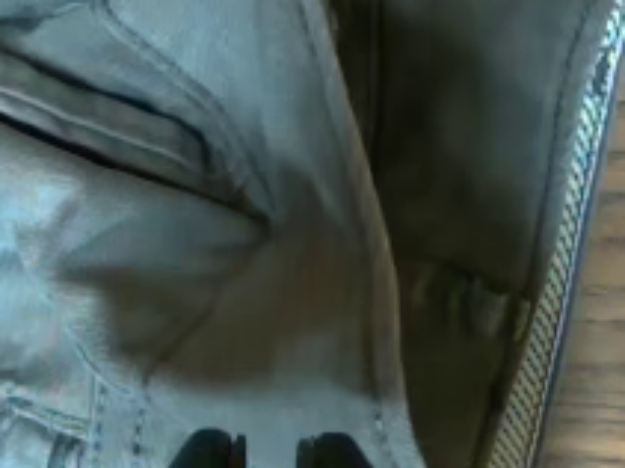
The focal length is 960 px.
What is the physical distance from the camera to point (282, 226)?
6.99 inches

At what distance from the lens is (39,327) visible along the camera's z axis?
0.205 meters

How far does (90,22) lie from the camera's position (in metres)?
0.182

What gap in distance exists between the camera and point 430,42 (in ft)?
0.556

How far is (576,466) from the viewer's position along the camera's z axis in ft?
0.702

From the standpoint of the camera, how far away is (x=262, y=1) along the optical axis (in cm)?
16.5

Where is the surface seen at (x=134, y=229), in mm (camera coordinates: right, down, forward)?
(-34, -1, 182)

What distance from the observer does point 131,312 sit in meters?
0.181

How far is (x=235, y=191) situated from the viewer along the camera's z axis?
0.597 feet

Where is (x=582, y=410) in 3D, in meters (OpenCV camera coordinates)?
(0.056, 0.036, 0.209)

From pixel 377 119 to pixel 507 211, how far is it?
29 millimetres

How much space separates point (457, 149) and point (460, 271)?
25 mm

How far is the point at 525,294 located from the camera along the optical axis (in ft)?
0.602

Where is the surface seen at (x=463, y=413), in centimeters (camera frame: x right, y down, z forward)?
(2.9, 3.4, 19.4)
